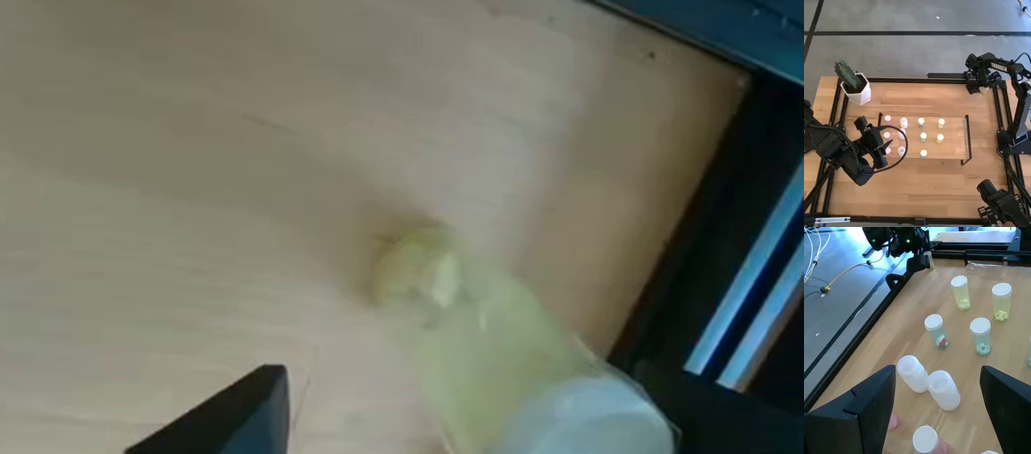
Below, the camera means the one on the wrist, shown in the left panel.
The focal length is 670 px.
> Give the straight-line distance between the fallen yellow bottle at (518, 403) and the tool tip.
About 22 mm.
